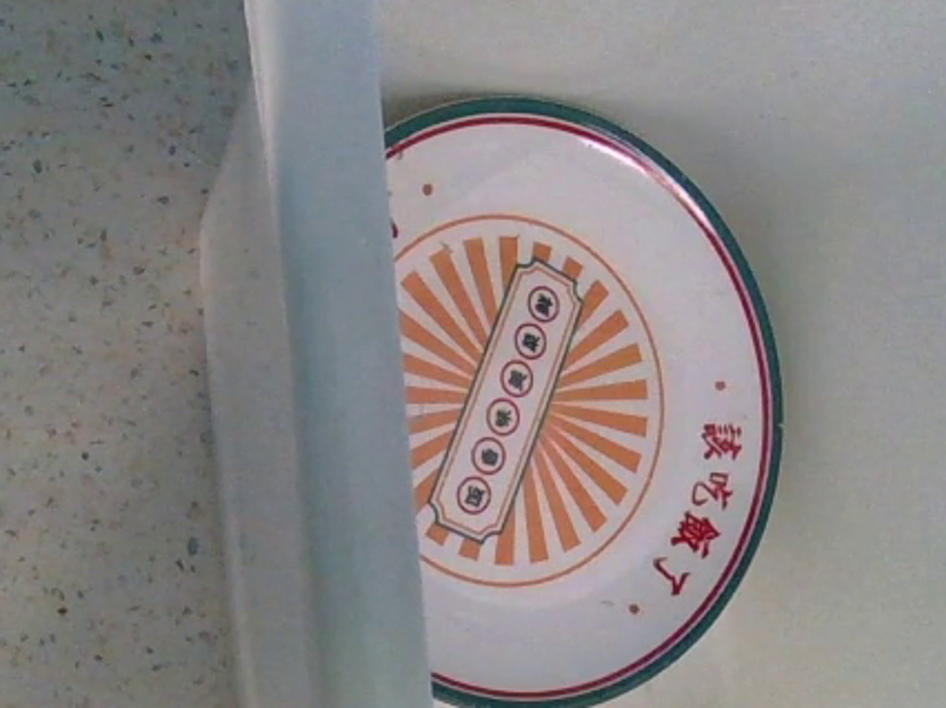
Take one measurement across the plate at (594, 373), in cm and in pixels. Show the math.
True size ≈ 17.6 cm
Opposite edges: (569, 108), (616, 694)
Apparent size = √((616 − 569)² + (694 − 108)²) = 588 px
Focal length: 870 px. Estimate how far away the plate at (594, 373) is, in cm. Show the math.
Depth = focal length × true size ÷ apparent size = 870 × 17.6 ÷ 588 = 26.0 cm
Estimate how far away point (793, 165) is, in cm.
27.2
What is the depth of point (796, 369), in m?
0.29
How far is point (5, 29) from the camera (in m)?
0.25
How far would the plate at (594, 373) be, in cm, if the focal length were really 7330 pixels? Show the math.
Depth = focal length × true size ÷ apparent size = 7330 × 17.6 ÷ 588 = 219.4 cm
